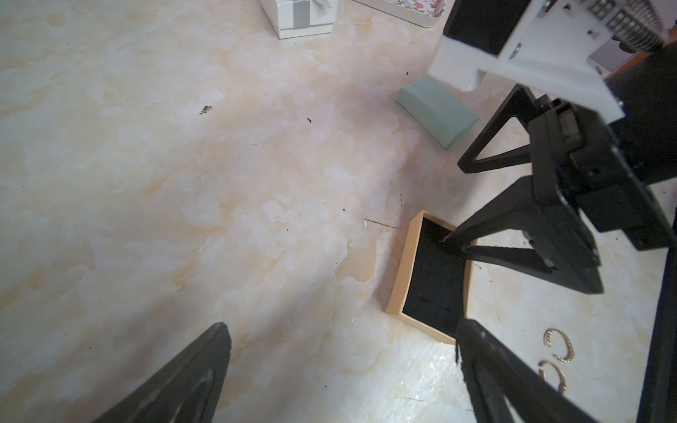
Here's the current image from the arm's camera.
### Which is closer to the camera if you compare point (524, 30) and point (94, 398)?
Point (524, 30), I think.

### Which is the closer of the two, point (496, 72) or point (194, 393)?
It looks like point (194, 393) is nearer.

### I'm wondering how far point (496, 72) is from point (524, 30).
The distance is about 0.017m.

### Depth of point (332, 372) minus depth of point (507, 369)?
I'd say 0.087m.

